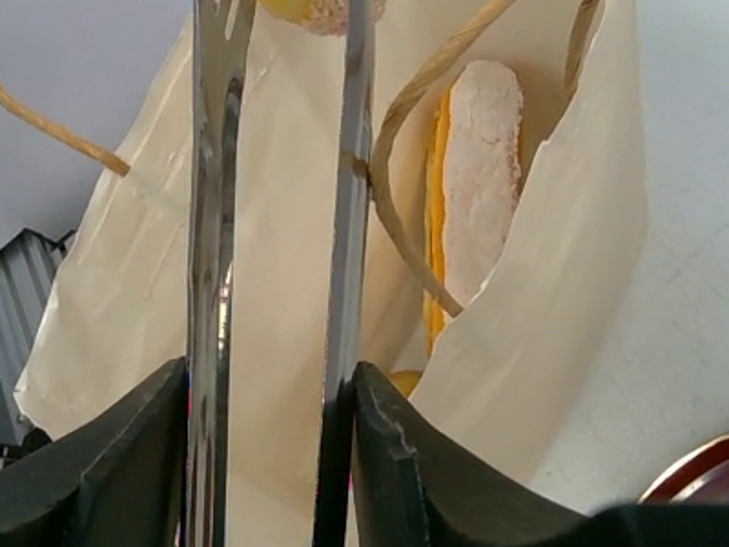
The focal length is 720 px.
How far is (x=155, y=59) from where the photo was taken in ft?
2.143

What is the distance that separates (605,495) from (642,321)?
113mm

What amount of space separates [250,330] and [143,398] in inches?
9.19

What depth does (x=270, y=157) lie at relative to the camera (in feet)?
1.077

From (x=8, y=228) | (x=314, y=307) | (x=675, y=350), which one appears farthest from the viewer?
(x=8, y=228)

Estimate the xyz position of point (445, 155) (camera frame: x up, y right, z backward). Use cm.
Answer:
(6.4, 4.4, -40.0)

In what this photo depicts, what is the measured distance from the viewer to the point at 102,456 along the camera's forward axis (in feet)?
0.293

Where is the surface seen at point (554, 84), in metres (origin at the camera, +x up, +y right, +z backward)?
(0.097, 0.098, -0.381)

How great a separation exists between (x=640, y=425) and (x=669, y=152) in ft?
0.624

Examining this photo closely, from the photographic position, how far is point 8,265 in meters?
0.730

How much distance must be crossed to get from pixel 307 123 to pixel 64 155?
43.6 cm

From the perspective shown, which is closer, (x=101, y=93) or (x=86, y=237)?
(x=86, y=237)

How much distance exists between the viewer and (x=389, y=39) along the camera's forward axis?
0.358m

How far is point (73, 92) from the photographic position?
2.080 ft

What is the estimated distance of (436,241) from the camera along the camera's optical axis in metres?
0.412

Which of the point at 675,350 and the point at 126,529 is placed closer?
the point at 126,529

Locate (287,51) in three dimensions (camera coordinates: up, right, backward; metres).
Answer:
(0.097, -0.034, -0.313)

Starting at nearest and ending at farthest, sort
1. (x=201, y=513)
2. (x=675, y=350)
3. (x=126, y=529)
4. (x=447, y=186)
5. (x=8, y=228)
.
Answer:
(x=126, y=529) → (x=201, y=513) → (x=447, y=186) → (x=675, y=350) → (x=8, y=228)

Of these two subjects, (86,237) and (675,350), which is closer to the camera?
(86,237)

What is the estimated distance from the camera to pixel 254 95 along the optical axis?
30.8 cm

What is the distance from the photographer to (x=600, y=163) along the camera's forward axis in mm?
277

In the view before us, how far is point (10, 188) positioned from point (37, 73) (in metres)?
0.132

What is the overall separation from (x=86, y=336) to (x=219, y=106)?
5.84 inches
